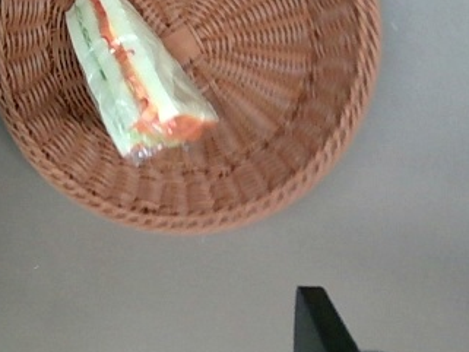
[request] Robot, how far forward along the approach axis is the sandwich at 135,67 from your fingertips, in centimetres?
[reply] 22.9
